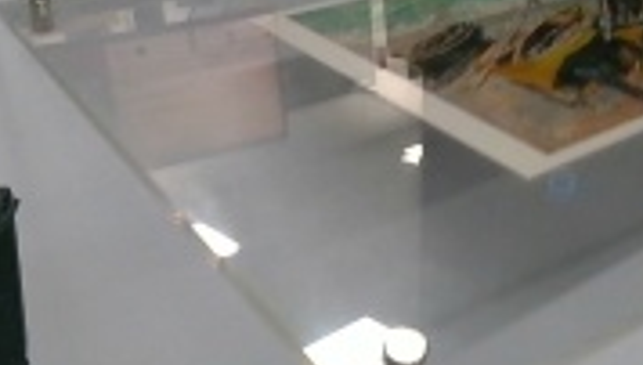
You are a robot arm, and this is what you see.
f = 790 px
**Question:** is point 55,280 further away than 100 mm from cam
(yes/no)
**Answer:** yes

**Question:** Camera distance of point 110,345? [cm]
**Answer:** The distance from the camera to point 110,345 is 20.7 cm.

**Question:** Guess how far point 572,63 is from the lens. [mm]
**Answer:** Point 572,63 sits 260 mm from the camera.

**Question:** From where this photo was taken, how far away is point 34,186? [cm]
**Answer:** In this image, the depth of point 34,186 is roughly 24.2 cm.

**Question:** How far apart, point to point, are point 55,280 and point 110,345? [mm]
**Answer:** Measured point to point, point 55,280 and point 110,345 are 28 mm apart.

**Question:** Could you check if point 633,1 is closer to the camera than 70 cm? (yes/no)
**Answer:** yes

